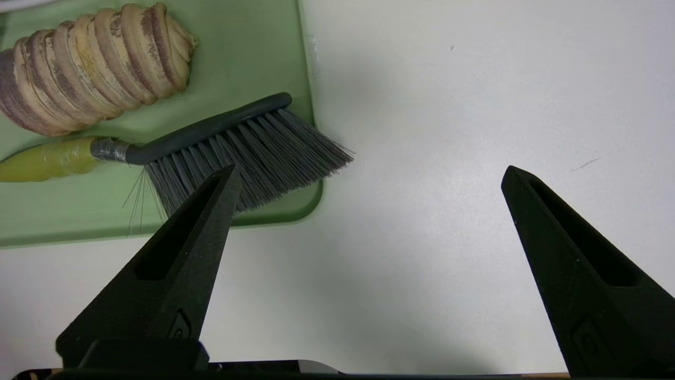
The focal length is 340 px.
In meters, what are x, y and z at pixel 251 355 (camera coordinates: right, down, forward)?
(-0.086, 0.159, 0.331)

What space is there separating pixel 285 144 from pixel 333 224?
86mm

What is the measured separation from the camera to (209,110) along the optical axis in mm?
272

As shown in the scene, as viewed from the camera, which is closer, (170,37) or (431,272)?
(170,37)

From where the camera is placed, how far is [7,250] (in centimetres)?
32.7

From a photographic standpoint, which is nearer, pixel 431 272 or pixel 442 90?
pixel 442 90

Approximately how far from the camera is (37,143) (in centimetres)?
29.4

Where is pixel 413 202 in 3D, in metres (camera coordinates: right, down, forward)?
(0.059, 0.009, 0.277)

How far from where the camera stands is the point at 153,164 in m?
0.255

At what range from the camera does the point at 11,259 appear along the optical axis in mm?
330

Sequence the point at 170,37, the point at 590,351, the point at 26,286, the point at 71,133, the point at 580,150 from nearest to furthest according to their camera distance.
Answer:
the point at 590,351 < the point at 170,37 < the point at 580,150 < the point at 71,133 < the point at 26,286

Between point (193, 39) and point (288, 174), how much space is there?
0.417 feet

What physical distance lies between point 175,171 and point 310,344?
7.75 inches

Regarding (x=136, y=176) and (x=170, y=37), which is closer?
(x=170, y=37)

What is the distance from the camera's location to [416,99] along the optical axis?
0.843 ft

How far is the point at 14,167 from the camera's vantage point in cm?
27.2

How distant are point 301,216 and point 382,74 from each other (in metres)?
0.130

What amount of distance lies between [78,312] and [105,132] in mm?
189

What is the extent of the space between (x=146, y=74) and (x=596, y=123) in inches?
12.72

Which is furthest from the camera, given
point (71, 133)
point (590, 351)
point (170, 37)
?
point (71, 133)

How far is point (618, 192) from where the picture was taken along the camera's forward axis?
0.259m

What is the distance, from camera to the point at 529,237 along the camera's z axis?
0.324 ft

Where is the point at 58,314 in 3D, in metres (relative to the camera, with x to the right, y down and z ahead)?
(-0.284, 0.124, 0.342)
